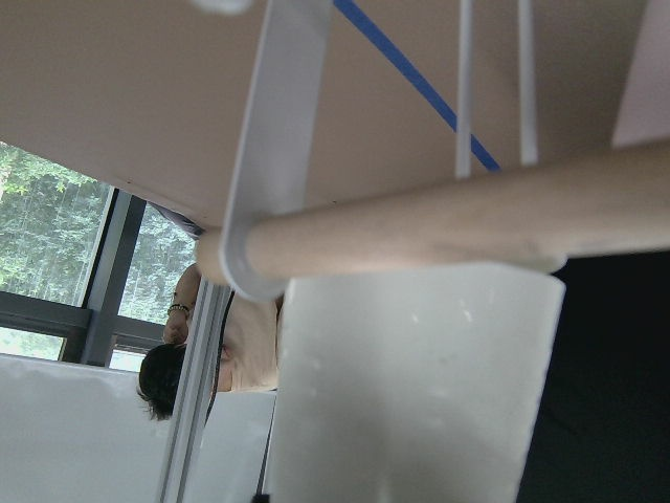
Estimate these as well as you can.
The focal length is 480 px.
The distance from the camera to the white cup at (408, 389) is 0.102 m.
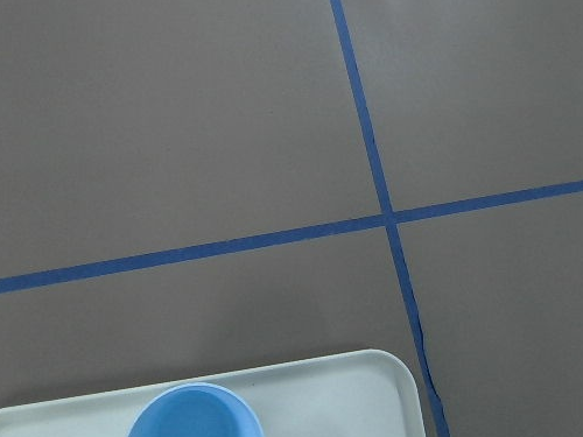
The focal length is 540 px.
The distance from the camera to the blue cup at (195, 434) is 0.365 m.
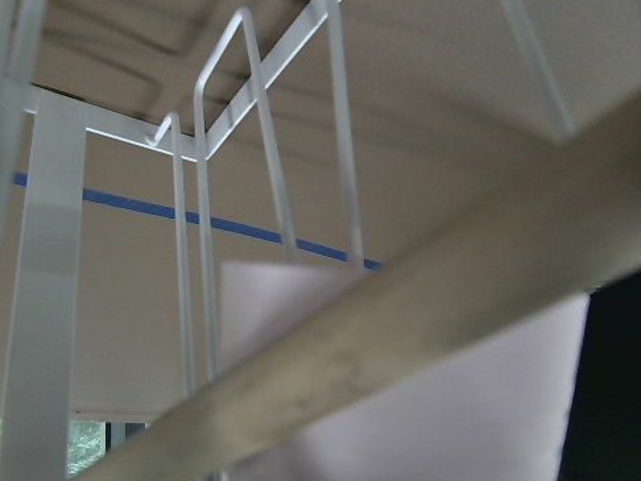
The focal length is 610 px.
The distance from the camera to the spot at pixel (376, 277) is 0.071 m.
